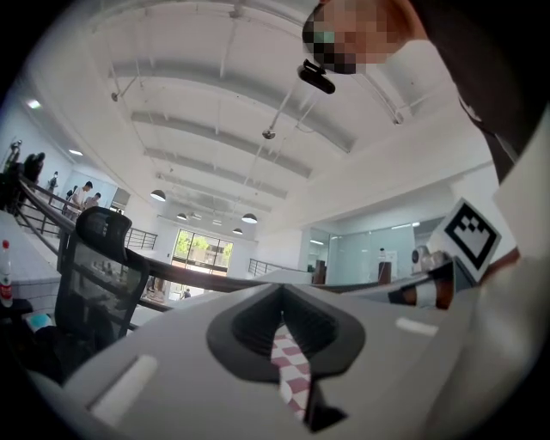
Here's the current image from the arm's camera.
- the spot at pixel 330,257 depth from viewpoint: 4.31 m.
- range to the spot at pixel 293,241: 4.12 m.
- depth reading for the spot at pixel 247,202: 5.58 m.
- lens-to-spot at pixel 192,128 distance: 2.47 m.
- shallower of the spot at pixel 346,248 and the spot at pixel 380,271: The spot at pixel 380,271.
